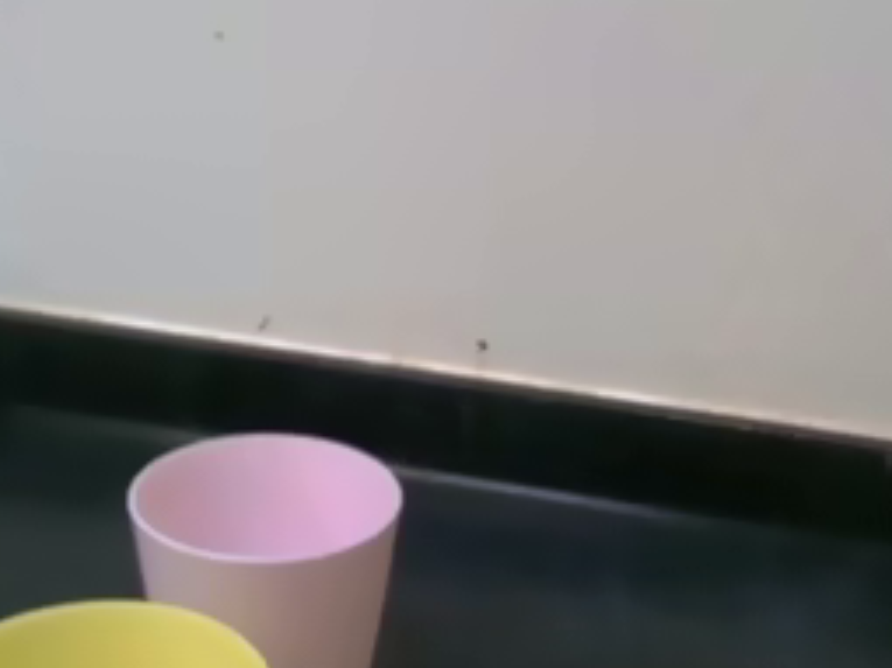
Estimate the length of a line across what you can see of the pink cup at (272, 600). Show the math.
Real size ≈ 6.6 cm
Endpoints: (146, 577), (380, 621)
Size in pixels = sqrt((380 - 146)^2 + (621 - 577)^2) = 238 px
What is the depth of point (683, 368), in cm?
50.2
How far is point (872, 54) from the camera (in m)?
0.44
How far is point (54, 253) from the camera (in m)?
0.53
